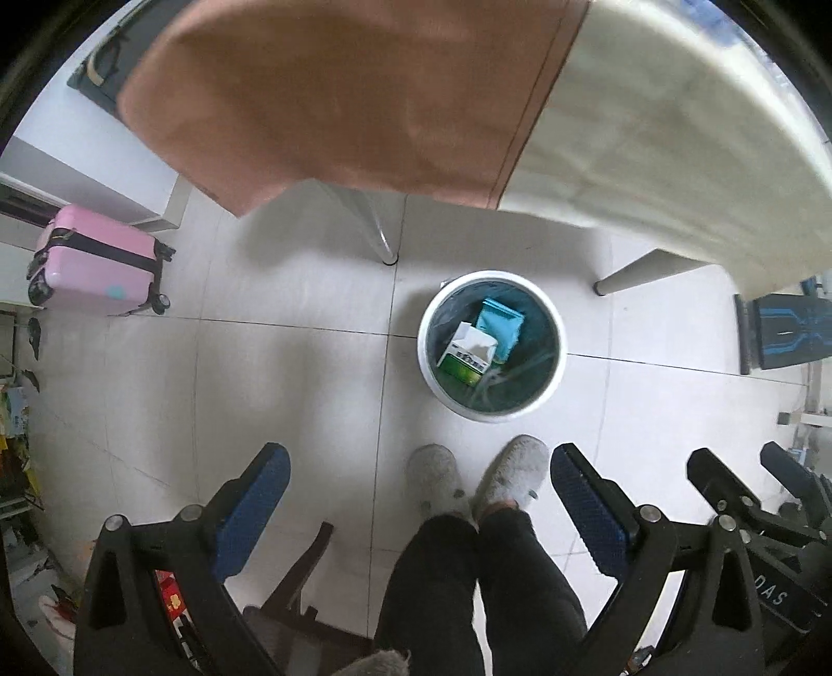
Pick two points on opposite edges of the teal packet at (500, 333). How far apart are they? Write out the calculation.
True size: about 9.3 cm
Endpoints: (474, 325), (518, 340)
Size in pixels = sqrt((518 - 474)^2 + (340 - 325)^2) = 46 px
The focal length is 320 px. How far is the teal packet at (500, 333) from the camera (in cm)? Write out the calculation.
Depth = focal length * true size / size in pixels = 320 * 9.3 / 46 = 64.7 cm
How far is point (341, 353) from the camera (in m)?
0.766
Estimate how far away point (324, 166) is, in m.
0.263
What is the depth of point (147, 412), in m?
0.787
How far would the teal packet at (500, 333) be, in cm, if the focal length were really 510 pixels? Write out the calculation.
Depth = focal length * true size / size in pixels = 510 * 9.3 / 46 = 103.1 cm
